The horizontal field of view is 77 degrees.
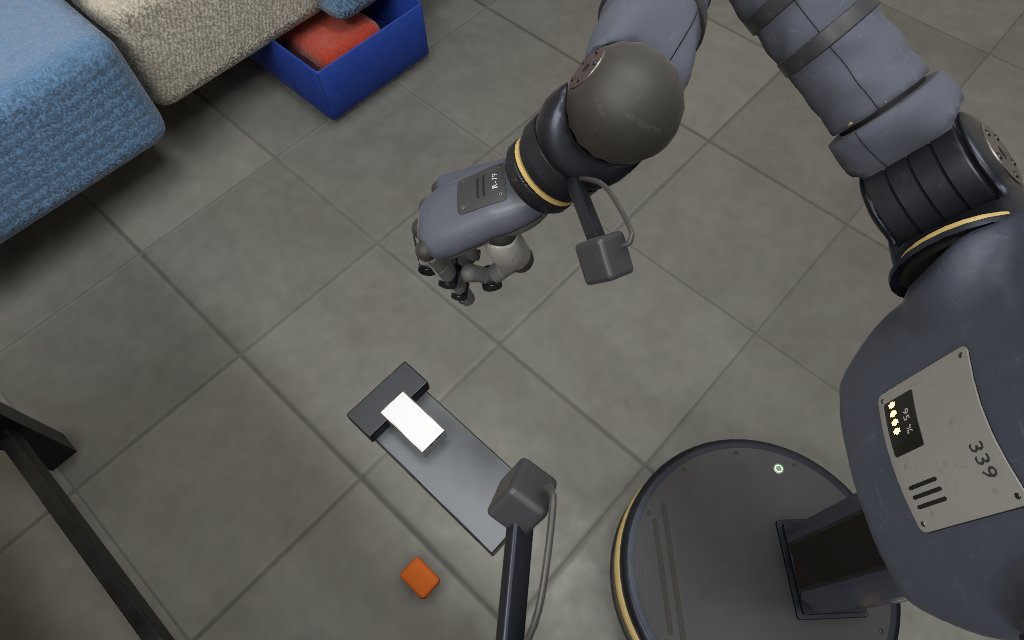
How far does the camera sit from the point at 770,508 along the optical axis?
130.9 cm

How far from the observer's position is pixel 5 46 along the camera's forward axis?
1.58 m

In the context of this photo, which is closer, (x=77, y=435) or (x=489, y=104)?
(x=77, y=435)

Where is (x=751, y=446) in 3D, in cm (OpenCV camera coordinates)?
(50.6, 26.7, 137.1)

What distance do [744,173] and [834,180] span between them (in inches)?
10.94

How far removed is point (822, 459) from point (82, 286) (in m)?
2.09

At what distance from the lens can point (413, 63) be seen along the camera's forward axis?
2.29m

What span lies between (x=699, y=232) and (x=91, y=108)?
169.0 cm

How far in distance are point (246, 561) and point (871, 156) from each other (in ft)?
4.97

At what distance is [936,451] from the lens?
522mm

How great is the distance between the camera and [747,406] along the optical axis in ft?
5.54

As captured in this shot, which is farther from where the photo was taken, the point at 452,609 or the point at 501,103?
the point at 501,103

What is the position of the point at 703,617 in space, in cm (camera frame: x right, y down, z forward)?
(35.9, 55.8, 121.7)

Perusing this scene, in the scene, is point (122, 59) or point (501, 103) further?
point (501, 103)

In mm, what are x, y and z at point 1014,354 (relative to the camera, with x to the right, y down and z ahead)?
(356, 24, 459)

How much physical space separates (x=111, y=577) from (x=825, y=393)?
170.1 centimetres

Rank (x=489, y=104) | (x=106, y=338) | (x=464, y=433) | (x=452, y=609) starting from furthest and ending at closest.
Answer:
(x=489, y=104) > (x=106, y=338) > (x=452, y=609) > (x=464, y=433)

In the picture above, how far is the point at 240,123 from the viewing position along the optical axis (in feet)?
7.16

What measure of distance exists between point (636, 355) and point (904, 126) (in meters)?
1.24

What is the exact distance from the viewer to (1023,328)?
0.46 metres

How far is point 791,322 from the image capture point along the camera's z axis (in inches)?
70.92

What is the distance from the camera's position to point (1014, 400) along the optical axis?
45.5 cm

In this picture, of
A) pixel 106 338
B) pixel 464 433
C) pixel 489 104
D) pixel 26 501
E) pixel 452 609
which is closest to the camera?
pixel 464 433
